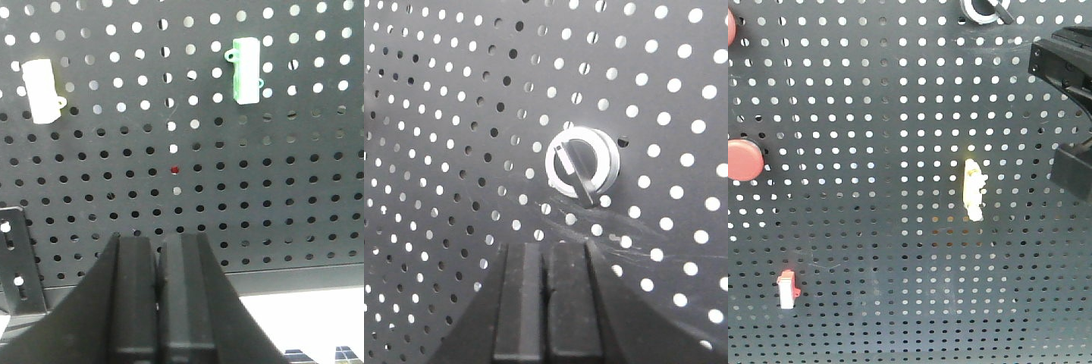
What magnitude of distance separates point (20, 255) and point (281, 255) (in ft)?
0.649

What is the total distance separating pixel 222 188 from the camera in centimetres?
27.6

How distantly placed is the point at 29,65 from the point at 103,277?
17.7 centimetres

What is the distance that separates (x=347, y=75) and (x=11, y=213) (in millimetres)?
250

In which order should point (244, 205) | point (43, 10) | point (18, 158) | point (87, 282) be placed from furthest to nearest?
point (244, 205), point (18, 158), point (43, 10), point (87, 282)

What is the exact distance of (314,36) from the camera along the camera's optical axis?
239 mm

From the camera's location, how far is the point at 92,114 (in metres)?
0.245

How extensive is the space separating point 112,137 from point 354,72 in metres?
0.164

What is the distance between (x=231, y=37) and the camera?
0.765 feet

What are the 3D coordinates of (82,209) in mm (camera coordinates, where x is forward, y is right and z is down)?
(271, -72, 20)

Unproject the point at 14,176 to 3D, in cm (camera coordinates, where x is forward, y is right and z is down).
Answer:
(25.8, -11.8, -0.4)

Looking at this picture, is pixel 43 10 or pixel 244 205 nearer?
pixel 43 10

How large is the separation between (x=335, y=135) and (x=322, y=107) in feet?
0.073

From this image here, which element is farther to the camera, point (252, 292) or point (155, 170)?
point (252, 292)

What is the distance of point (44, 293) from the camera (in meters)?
0.295

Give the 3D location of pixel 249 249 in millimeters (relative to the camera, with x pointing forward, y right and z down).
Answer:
(292, 51, 51)

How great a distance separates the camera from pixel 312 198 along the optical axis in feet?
0.923

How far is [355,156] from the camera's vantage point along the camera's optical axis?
270mm

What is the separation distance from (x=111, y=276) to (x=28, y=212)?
0.673ft

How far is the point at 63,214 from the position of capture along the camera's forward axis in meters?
0.272

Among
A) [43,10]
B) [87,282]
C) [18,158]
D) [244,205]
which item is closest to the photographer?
[87,282]

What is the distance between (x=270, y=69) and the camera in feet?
0.799

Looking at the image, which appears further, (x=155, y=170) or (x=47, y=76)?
(x=155, y=170)
